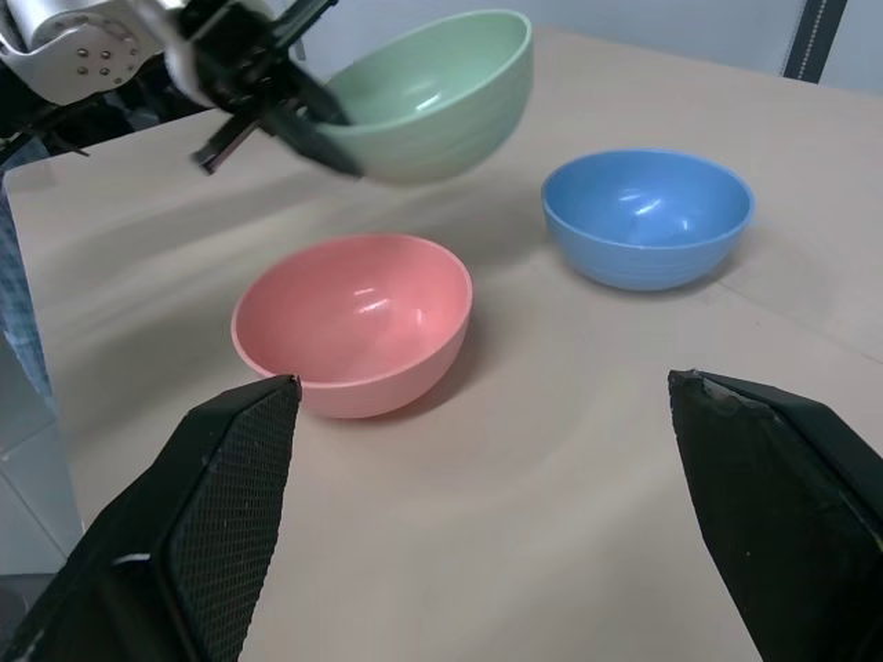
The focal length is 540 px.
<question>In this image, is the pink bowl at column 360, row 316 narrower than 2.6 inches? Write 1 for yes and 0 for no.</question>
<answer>0</answer>
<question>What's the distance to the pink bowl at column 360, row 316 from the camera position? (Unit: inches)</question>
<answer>13.9 inches</answer>
